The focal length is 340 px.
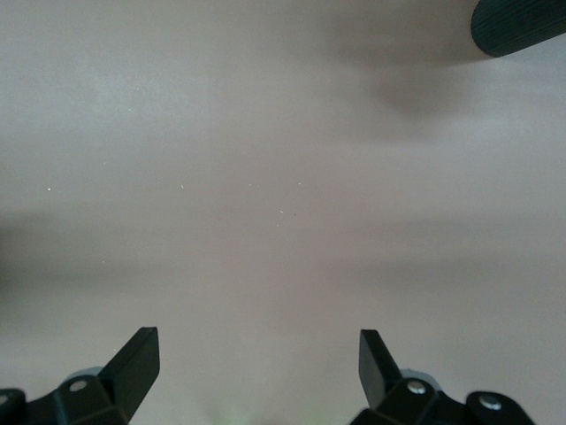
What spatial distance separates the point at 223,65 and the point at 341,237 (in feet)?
1.096

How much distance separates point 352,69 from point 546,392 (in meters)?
0.702

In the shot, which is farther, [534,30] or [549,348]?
[549,348]

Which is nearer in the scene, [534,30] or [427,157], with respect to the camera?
[534,30]

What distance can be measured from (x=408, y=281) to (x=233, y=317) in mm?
317

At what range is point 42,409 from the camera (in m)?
0.103

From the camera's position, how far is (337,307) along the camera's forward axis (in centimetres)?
61.0

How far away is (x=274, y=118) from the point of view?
1.772 feet

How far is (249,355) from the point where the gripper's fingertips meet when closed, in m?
0.511

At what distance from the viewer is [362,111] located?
0.538 m

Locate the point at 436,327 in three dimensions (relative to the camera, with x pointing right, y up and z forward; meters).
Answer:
(0.275, -0.206, 0.619)

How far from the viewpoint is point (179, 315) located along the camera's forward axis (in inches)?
24.11

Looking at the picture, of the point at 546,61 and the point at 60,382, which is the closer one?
the point at 546,61

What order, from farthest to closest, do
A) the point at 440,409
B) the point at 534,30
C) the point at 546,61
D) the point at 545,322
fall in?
the point at 545,322 → the point at 546,61 → the point at 534,30 → the point at 440,409

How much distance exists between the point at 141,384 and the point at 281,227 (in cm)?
45.0

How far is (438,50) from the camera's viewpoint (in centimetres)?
52.0

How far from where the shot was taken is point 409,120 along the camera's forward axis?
1.779 feet

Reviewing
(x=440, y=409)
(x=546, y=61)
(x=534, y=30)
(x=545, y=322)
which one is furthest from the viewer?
(x=545, y=322)

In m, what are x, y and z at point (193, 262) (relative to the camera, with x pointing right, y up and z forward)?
(-0.159, -0.084, 0.591)

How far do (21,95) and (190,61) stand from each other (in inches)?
10.71

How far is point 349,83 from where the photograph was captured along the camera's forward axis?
530 mm

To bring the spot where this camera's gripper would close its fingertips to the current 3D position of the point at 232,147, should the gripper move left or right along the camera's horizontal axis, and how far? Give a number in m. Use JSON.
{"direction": "left", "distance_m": 0.074}

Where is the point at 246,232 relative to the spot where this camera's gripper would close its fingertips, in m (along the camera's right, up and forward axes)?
(-0.055, 0.028, 0.416)

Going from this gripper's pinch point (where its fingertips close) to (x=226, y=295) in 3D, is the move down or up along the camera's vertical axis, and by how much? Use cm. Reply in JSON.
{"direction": "down", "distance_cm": 8.4}

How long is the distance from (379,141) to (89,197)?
486 mm

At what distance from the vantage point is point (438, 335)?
2.042 ft

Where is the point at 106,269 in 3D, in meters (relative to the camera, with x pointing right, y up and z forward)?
(-0.311, -0.097, 0.593)
